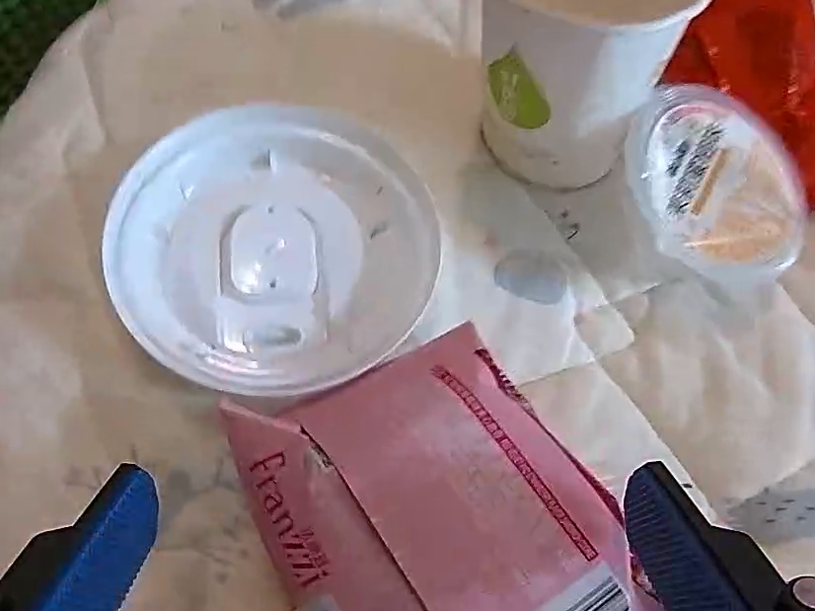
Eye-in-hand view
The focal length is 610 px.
**The camera defines the axes x forward, y right, z down. What's the position of the lid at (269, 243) relative to it in inches?**
(7.2, -1.4, -0.7)

